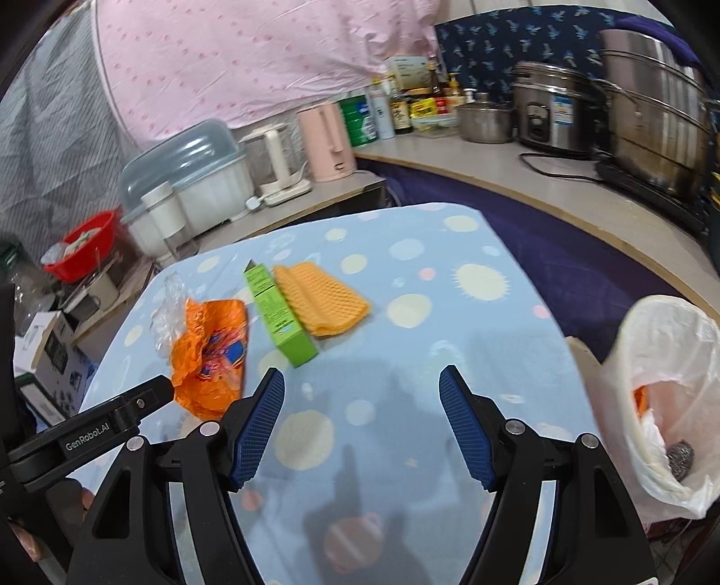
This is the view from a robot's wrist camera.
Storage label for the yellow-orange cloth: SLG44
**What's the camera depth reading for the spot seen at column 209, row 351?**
0.267 m

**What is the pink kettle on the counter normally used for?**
Boiling water

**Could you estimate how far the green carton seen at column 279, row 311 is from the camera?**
0.266 m

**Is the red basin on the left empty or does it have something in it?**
The red basin has something in it.

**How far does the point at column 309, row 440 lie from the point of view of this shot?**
0.203 m

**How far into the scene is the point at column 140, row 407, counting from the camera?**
0.117 m

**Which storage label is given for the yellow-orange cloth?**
SLG44

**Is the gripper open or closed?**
The gripper is open.

